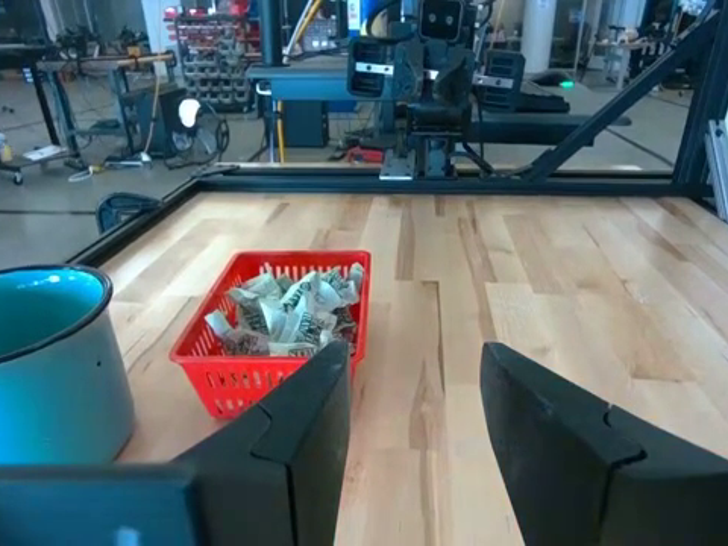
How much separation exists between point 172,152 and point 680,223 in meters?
3.295

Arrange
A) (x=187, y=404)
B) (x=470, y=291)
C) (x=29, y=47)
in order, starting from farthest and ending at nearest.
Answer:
(x=29, y=47), (x=470, y=291), (x=187, y=404)

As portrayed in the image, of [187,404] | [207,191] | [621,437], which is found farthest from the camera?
[207,191]

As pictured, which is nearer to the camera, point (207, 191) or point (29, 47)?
point (207, 191)

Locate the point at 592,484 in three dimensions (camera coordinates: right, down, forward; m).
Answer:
(0.029, 0.027, 0.062)

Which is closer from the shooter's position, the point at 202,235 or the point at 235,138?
the point at 202,235

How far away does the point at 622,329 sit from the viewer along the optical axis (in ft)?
1.269

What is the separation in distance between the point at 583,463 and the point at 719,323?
42.2cm

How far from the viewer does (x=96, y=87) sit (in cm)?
375.0

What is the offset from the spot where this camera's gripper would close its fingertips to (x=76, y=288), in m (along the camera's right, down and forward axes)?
(-0.184, -0.011, 0.185)

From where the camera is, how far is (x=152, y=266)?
0.488m

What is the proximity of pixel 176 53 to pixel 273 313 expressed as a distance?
364.7 centimetres

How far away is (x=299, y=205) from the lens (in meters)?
0.603

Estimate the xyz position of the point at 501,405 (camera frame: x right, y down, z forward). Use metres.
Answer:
(0.026, 0.025, 0.092)

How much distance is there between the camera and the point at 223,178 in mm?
713

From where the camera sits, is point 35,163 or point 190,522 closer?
point 190,522

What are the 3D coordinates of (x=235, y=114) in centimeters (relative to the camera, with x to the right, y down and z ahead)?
(-93.1, -115.2, 359.2)

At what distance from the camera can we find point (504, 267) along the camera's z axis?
47.0 cm

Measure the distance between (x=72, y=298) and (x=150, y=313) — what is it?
0.395 feet

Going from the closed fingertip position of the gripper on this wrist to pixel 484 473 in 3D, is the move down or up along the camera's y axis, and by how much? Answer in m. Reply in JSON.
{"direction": "down", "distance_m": 0.079}

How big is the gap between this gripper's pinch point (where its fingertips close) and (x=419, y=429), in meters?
0.164

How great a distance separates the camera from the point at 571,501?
0.221ft

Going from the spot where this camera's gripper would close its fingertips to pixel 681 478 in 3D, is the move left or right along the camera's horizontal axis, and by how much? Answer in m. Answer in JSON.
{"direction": "right", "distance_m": 0.019}

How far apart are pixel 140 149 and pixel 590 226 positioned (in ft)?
11.014

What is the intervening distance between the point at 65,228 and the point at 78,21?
6.443 feet

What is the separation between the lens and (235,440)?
0.064m

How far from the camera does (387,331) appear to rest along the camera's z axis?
358mm
